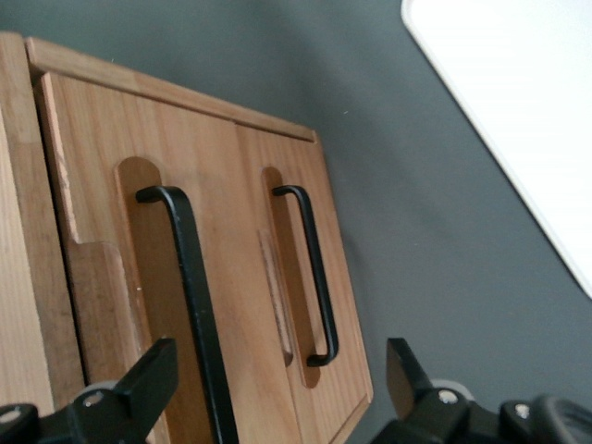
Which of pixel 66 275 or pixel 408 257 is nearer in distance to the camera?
pixel 66 275

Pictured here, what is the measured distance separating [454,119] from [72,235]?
1.169 feet

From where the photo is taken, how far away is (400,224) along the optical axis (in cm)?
41.1

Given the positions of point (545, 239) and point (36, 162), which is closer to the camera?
point (36, 162)

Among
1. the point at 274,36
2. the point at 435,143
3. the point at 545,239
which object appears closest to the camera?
the point at 545,239

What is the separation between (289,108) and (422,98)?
173 mm

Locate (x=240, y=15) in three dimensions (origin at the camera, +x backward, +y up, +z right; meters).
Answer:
(-0.498, 0.292, -0.085)

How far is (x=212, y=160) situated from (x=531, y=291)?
0.33m

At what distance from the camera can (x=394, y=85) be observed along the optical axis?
1.312 ft

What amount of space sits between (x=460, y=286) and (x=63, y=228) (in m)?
0.36

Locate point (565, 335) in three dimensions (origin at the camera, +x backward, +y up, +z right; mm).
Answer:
(-336, -107, 253)

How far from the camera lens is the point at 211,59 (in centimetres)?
53.4

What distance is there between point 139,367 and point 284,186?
238 millimetres

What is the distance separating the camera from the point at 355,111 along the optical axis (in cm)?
42.6

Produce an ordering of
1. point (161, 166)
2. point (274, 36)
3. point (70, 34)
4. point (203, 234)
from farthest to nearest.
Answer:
1. point (70, 34)
2. point (274, 36)
3. point (203, 234)
4. point (161, 166)

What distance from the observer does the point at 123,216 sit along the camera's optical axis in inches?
7.84

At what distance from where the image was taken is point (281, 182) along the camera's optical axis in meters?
0.35

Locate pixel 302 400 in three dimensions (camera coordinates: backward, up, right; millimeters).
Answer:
(-312, -156, 2)

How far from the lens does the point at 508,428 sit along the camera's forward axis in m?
0.09

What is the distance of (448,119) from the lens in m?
0.38

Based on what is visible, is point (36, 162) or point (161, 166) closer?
point (36, 162)

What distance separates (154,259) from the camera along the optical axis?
0.691 feet

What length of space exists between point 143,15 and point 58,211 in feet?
1.86
